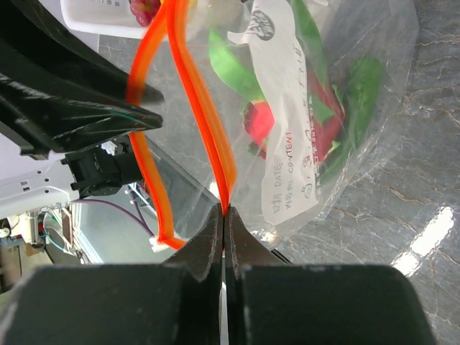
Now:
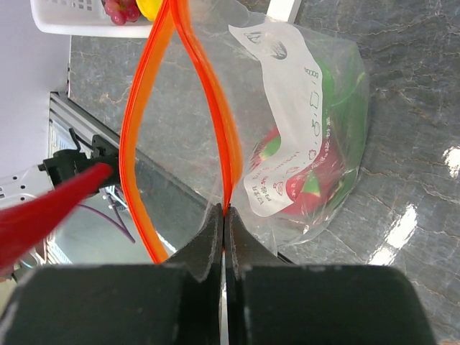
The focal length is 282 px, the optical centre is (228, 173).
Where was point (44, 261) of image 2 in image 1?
[70, 245]
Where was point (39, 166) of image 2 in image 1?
[61, 160]
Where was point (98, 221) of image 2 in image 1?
[120, 214]
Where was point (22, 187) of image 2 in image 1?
[46, 180]
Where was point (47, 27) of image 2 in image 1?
[76, 25]
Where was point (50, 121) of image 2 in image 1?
hidden
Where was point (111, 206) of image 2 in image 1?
[132, 201]
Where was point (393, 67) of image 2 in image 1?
[442, 83]
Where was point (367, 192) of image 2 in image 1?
[399, 218]
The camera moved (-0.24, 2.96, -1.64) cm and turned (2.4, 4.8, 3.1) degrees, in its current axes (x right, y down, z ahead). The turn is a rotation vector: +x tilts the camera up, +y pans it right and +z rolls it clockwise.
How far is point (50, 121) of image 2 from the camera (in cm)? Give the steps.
Match in image 1: hidden, so can't triangulate
Estimated depth ~ 74.0 cm
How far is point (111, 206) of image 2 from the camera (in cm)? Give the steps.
Match in image 1: (132, 201)
Lens distortion: small
Corrected for the turn = (132, 201) rotated by (-2.4, -4.8, -3.1) degrees = (106, 220)
Shift in y = 220 - 206 = 14 px
Pixels from centre = 220 - 173 = 47 px
Depth = (focal length * move down - pixels from centre * move ahead) / shift = (282 * 2.96 - 47 * (-1.64)) / 14 = (834.72 - (-77.08)) / 14 = 911.8 / 14 = 65.1 cm
